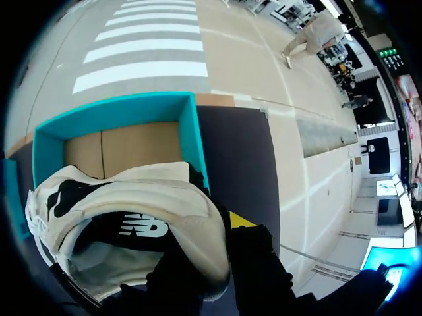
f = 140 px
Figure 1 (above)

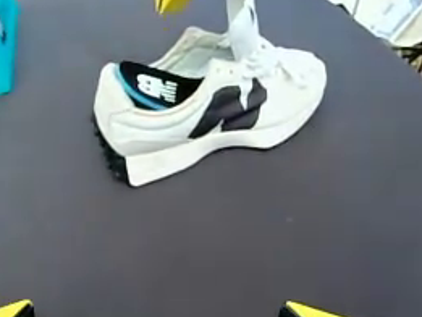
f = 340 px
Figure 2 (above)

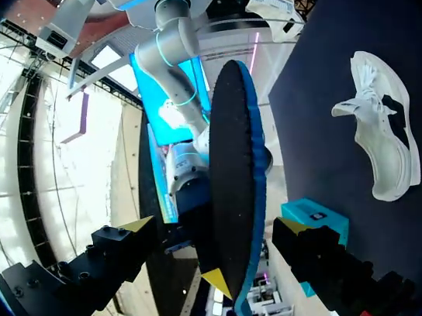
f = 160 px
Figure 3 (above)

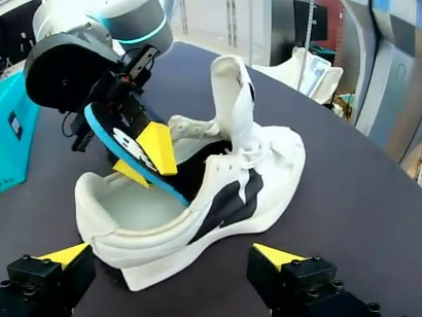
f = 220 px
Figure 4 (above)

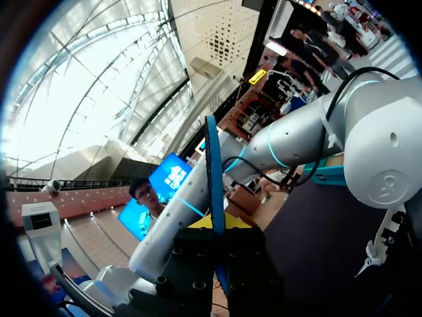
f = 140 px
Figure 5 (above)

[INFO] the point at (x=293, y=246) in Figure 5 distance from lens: 0.51m
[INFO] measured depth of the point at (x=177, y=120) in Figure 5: 6.27m
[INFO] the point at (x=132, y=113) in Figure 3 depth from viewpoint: 5.83m
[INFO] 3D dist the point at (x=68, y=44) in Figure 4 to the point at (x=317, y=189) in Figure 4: 0.34m
